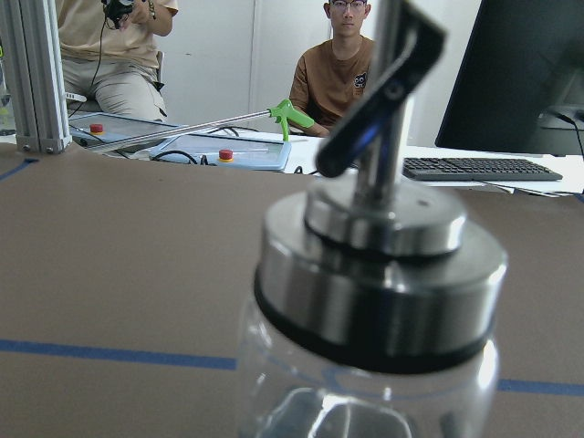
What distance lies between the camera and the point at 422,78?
0.08 meters

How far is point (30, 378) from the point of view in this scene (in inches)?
9.82

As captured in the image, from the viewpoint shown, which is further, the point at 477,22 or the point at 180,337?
the point at 477,22

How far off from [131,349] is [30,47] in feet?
1.54

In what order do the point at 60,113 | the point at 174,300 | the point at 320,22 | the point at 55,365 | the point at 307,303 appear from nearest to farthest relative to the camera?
the point at 307,303 → the point at 55,365 → the point at 174,300 → the point at 60,113 → the point at 320,22

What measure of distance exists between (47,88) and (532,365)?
63.1cm

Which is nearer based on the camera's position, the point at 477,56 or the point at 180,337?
the point at 180,337

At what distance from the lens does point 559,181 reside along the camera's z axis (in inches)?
43.35

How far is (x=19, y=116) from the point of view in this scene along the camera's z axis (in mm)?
580

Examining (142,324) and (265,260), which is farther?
(142,324)

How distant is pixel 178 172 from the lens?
0.60m

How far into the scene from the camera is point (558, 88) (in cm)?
71.5

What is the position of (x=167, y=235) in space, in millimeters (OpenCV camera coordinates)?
(-127, 19, 427)

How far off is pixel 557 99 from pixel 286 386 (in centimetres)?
75.4

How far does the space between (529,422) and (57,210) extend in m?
0.46

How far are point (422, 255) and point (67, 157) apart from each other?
2.115 ft

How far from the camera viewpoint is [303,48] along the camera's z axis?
235.5cm

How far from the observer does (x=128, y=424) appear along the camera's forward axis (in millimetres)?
227

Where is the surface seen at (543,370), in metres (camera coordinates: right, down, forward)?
(0.177, 0.108, 0.298)

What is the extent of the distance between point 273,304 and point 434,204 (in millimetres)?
38

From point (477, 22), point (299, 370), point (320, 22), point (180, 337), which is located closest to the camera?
point (299, 370)

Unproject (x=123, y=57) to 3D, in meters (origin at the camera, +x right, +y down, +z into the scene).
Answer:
(-0.622, -0.586, 1.548)

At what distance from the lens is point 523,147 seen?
763 millimetres
